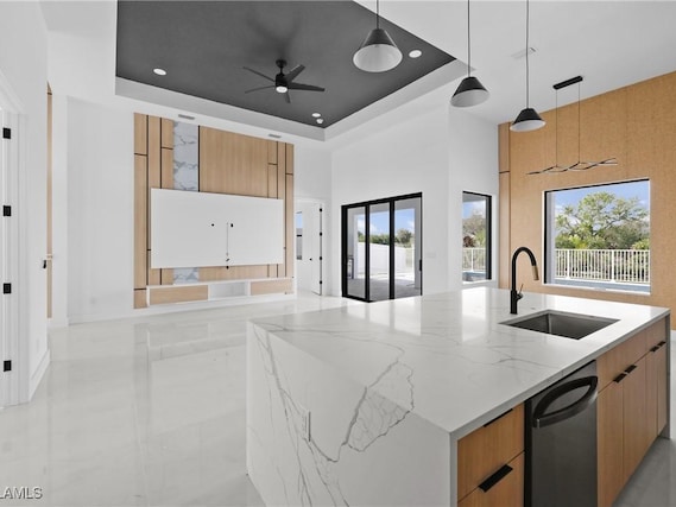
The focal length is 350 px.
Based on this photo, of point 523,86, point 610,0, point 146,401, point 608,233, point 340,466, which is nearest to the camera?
point 340,466

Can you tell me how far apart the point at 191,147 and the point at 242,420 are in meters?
5.53

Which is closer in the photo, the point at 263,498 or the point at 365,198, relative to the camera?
the point at 263,498

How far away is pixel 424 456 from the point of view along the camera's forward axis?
2.70ft

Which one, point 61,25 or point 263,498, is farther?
point 61,25

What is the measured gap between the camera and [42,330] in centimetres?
338

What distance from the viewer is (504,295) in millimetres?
2591

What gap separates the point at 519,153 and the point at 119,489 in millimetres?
6813

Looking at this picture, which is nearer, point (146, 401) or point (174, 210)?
point (146, 401)

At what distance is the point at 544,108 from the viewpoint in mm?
5673

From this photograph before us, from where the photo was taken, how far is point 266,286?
24.0 ft

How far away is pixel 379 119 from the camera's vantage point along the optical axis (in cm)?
624

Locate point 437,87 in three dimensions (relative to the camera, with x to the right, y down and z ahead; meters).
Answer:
(1.45, -2.41, 5.04)

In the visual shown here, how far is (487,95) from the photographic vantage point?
2.72m

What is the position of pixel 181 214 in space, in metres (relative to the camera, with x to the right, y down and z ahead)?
(-2.84, -0.71, 6.34)

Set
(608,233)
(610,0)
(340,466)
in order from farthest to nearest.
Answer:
(608,233)
(610,0)
(340,466)

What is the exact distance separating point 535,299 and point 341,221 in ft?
19.5

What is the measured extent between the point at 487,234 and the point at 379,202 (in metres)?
2.15

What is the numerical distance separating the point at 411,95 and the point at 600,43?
7.81ft

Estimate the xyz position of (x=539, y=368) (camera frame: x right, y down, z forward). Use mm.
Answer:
(653, 372, 1122)

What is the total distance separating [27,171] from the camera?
285 cm

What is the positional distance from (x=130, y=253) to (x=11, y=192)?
3.45m

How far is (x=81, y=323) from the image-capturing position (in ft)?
17.8
